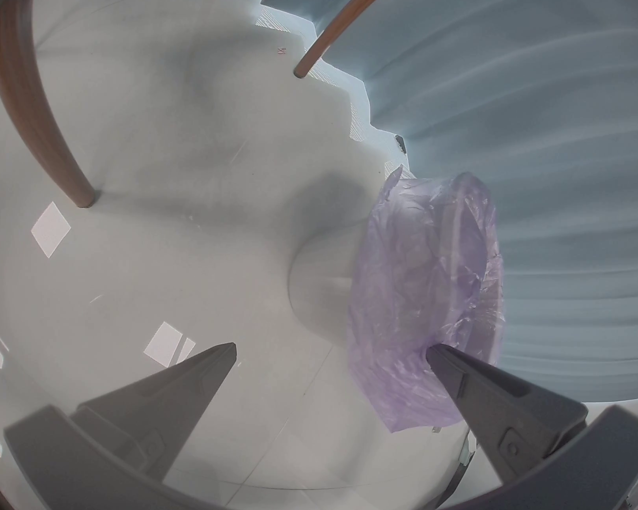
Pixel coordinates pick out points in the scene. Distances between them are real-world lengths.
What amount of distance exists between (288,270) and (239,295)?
0.080 m

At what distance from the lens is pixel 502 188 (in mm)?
402

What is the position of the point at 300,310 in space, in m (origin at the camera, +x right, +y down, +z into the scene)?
(-0.029, 0.085, 0.307)

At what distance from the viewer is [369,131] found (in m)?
0.449

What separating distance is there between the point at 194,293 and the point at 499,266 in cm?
40.1

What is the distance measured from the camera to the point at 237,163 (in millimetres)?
268

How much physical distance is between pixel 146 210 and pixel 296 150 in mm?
246

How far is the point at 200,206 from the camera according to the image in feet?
0.784

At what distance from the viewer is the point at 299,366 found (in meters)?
0.308

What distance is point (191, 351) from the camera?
0.727ft

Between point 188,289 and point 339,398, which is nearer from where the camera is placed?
point 188,289

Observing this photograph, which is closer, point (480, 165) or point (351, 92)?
point (480, 165)

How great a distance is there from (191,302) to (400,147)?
1.996 feet

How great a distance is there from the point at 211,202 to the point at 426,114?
0.470m

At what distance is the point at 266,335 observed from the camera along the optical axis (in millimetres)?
282

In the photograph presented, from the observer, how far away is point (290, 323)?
30.5 cm

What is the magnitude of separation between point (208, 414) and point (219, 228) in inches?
10.32

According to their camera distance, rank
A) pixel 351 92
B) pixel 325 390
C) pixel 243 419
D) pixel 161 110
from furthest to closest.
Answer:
pixel 351 92 > pixel 325 390 > pixel 243 419 > pixel 161 110

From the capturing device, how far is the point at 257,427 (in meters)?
0.255

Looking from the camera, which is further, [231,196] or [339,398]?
[339,398]

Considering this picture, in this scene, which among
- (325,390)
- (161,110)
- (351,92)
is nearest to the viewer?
(161,110)

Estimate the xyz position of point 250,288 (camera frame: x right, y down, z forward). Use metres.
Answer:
(-0.094, 0.046, 0.274)

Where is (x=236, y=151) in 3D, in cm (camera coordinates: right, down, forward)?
(-12.2, -14.9, 26.7)
